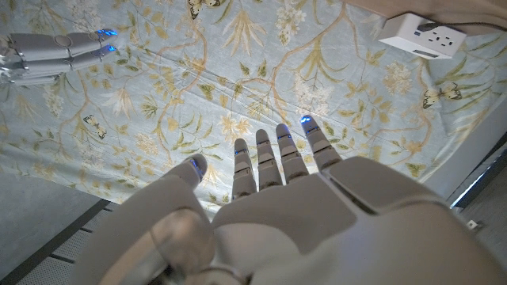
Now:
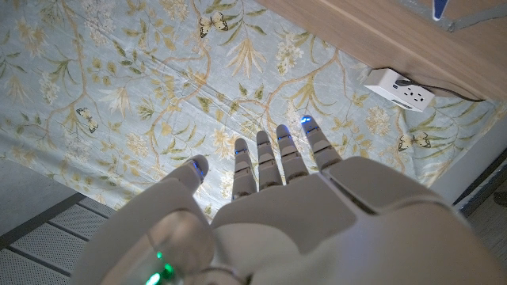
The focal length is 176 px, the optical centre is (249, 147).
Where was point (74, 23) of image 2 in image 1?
[63, 29]
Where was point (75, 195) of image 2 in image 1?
[100, 201]
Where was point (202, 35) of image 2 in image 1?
[193, 16]
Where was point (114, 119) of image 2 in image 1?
[120, 122]
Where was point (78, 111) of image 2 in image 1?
[85, 119]
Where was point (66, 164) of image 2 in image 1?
[84, 173]
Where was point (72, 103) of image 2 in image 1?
[78, 112]
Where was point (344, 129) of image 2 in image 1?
[360, 94]
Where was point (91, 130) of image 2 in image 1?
[101, 136]
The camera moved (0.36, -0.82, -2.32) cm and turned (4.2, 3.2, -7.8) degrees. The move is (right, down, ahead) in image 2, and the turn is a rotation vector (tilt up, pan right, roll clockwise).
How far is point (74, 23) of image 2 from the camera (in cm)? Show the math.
Same point in image 1: (63, 29)
Lens distortion: small, but non-square pixels can throw off triangulation
Estimated depth ≈ 53.3 cm
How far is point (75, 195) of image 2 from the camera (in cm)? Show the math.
Same point in image 1: (100, 201)
Lens distortion: small
Without the rotation = (100, 201) rotated by (-4.2, -3.2, 7.8) degrees = (71, 195)
Shift in x = 71 - 75 = -4 px, too small to triangulate
Estimated depth ≈ 147.9 cm
